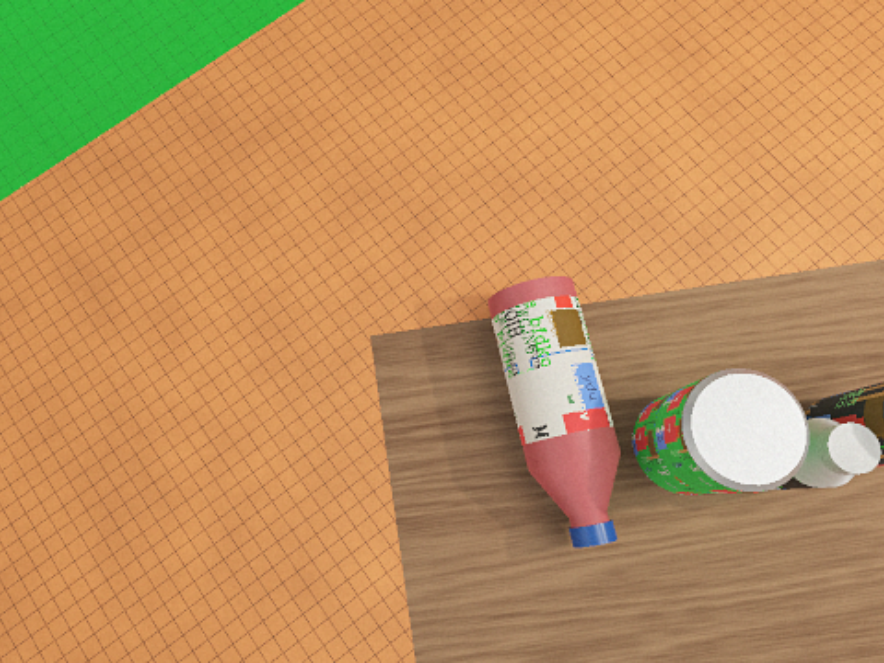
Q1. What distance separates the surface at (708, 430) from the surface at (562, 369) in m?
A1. 0.098

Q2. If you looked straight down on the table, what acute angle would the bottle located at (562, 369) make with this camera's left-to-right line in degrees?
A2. 78

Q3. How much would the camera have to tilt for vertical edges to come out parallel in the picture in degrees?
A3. 76

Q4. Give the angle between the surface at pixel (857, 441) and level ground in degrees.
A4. 0

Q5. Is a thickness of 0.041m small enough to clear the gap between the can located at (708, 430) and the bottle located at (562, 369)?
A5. no

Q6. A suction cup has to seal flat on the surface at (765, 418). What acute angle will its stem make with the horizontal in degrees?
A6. 90

